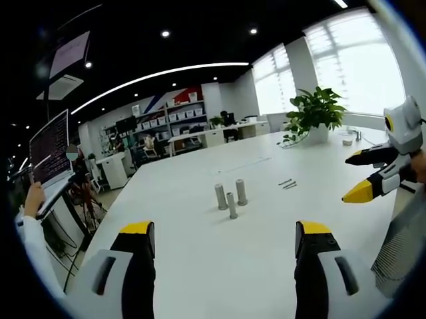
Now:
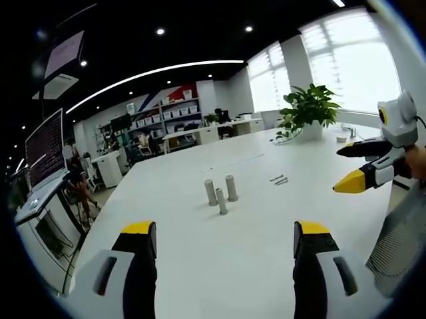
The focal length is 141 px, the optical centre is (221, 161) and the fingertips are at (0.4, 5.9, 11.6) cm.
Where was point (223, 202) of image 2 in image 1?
[233, 206]
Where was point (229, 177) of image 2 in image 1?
[239, 181]
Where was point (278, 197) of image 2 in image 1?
[287, 200]
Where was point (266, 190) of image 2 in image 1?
[275, 194]
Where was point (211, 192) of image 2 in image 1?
[221, 196]
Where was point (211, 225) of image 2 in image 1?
[219, 229]
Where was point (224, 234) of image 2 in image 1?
[234, 239]
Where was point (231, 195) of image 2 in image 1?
[241, 199]
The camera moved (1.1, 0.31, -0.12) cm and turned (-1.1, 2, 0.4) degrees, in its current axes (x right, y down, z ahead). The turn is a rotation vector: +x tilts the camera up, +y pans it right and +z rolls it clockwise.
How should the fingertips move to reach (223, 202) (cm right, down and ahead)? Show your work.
In image 1: (233, 206)
Lens distortion: small
With the camera's turn undone = (233, 206) rotated by (1.1, -2, -0.4) degrees = (228, 203)
Shift in x = 228 - 223 = 5 px, too small to triangulate
Depth by eye ≈ 29.3 cm
Right of the camera ≈ 0.4 cm
Down from the camera ≈ 8.7 cm
From the fingertips = (right, down, depth) - fingertips = (0.4, 8.7, 29.3) - (0.4, 5.9, 11.6) = (0.0, 2.8, 17.7) cm
Between the fingers? no
